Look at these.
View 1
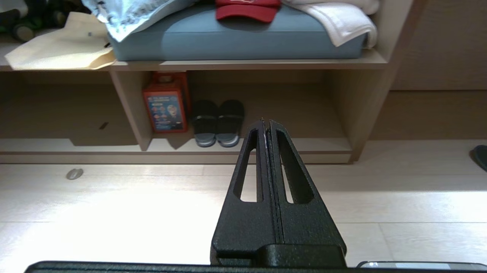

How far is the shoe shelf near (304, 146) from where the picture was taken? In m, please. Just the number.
0.957
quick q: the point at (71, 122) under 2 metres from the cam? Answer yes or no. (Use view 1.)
Yes
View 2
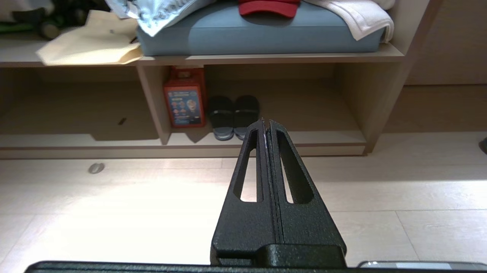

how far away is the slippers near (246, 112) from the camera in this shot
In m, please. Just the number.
1.056
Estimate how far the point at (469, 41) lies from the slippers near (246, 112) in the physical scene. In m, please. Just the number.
1.166
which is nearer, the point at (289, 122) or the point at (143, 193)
point at (143, 193)
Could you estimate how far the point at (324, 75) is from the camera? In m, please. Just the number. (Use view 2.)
1.310
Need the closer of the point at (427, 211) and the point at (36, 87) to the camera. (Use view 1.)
point at (427, 211)
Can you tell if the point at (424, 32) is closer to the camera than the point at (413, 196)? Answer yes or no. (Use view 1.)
No
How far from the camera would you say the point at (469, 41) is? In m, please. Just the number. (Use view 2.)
1.212
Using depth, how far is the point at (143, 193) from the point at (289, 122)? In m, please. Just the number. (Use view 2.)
0.639
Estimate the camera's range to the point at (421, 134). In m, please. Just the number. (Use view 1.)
1.096
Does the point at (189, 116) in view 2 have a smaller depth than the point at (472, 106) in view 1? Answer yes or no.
Yes
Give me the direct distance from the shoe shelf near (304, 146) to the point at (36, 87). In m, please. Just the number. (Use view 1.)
1.389
